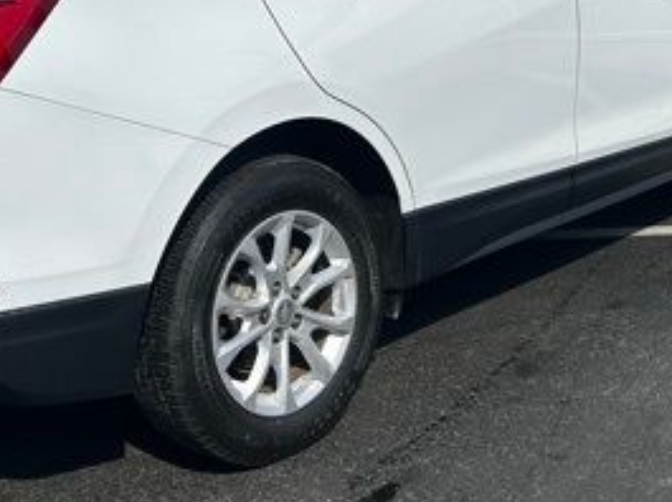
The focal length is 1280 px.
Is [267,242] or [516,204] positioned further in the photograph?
[516,204]

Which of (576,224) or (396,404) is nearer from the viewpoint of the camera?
(396,404)

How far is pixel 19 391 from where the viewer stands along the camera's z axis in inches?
117

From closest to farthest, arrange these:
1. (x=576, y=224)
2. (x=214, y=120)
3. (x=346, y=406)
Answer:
1. (x=214, y=120)
2. (x=346, y=406)
3. (x=576, y=224)

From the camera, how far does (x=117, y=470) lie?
3571 millimetres

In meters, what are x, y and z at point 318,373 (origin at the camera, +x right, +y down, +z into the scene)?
(-0.05, 0.34, 3.64)

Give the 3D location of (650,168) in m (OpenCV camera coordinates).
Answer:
(1.15, -0.31, 4.87)

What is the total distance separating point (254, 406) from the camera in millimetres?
3457

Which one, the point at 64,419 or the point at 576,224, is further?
the point at 576,224

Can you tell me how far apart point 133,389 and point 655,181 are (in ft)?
8.22

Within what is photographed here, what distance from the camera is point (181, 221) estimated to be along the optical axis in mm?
3200

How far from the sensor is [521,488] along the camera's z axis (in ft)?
11.3

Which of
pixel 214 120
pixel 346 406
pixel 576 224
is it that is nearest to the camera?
pixel 214 120

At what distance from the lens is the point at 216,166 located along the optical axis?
3208 millimetres

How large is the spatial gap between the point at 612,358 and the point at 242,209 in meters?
1.61

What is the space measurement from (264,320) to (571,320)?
1.58m

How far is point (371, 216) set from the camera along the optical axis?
3.85 meters

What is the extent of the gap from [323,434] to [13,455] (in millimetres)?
897

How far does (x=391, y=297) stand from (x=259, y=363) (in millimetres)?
687

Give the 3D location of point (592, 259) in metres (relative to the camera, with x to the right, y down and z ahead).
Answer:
(1.03, 0.03, 5.35)

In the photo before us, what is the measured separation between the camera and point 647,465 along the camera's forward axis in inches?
141

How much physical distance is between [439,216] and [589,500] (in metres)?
0.96

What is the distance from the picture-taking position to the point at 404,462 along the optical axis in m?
3.60
